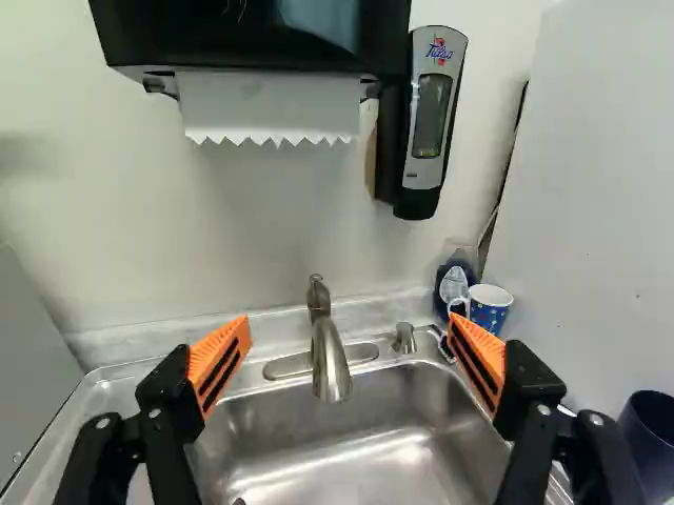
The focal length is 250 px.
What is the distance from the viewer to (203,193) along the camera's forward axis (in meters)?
0.465

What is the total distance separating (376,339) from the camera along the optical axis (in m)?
0.635

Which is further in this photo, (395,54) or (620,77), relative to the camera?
(620,77)

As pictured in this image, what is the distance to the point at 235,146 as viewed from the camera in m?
0.448

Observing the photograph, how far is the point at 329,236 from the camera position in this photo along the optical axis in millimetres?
563

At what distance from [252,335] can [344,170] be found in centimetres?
42.4

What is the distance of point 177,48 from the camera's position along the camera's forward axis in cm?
21.9

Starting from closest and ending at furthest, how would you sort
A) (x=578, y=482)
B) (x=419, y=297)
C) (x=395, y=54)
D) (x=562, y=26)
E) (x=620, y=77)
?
(x=578, y=482) < (x=395, y=54) < (x=620, y=77) < (x=562, y=26) < (x=419, y=297)

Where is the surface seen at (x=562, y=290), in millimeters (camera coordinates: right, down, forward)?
(380, 50, 439)

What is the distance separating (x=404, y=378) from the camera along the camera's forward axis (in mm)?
576

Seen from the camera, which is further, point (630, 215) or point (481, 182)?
point (481, 182)

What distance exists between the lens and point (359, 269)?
0.619 m

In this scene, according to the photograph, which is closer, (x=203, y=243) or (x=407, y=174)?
(x=407, y=174)

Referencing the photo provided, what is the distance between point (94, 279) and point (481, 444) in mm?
803

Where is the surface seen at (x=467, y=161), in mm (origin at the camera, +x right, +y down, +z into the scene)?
(267, -225, 558)

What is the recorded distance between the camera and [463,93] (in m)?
0.494

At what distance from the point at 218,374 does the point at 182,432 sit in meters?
0.032

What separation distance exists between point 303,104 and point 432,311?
1.919ft

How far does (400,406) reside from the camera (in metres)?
0.595

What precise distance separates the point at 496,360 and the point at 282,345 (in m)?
0.555

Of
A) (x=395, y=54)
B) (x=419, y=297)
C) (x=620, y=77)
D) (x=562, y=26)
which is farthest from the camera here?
(x=419, y=297)

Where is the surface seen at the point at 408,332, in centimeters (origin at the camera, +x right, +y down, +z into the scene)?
(14.0, 16.2, 57.7)

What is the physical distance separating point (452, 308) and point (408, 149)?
0.389m
